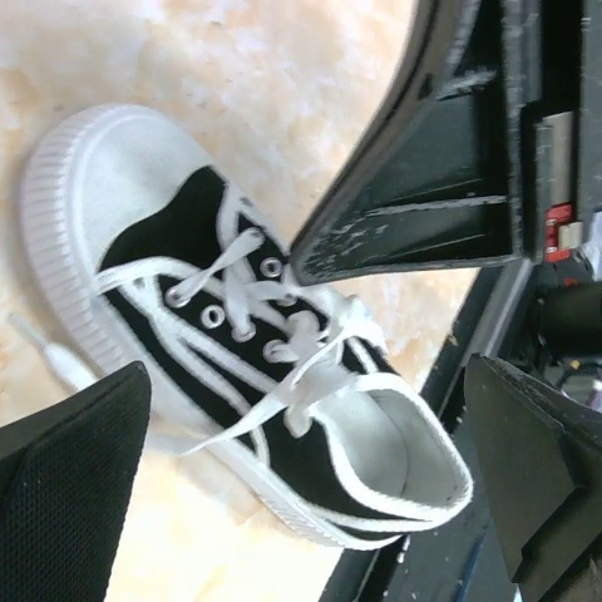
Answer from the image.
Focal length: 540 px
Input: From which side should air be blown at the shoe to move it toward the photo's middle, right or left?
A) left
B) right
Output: A
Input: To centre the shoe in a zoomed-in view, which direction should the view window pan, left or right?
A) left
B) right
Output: A
